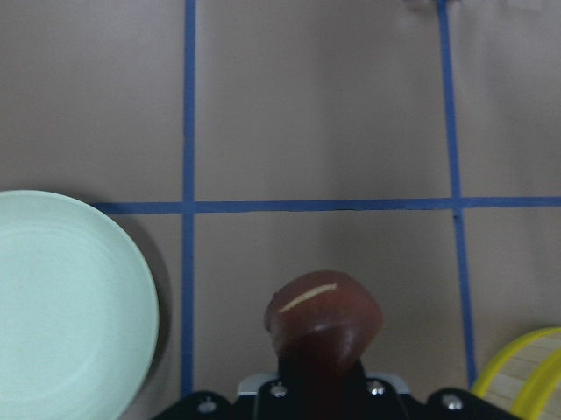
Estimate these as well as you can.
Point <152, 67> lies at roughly 36 centimetres from the camera.
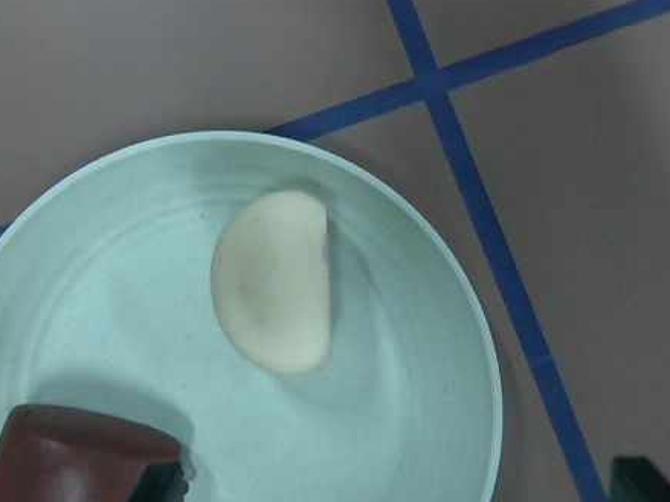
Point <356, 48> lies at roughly 28 centimetres from the camera.
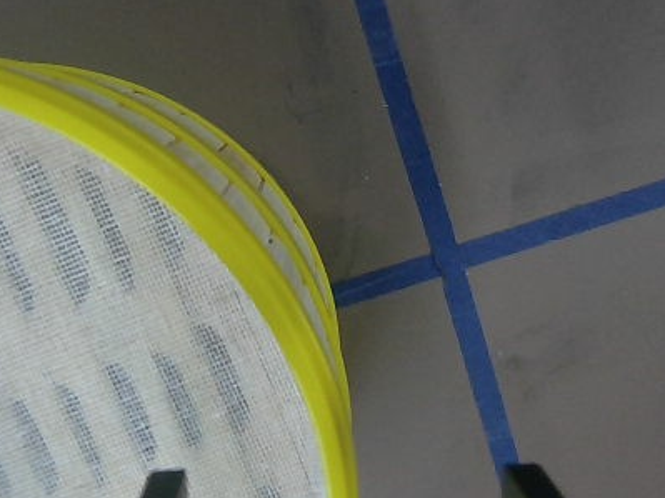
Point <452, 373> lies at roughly 30 centimetres from the camera.
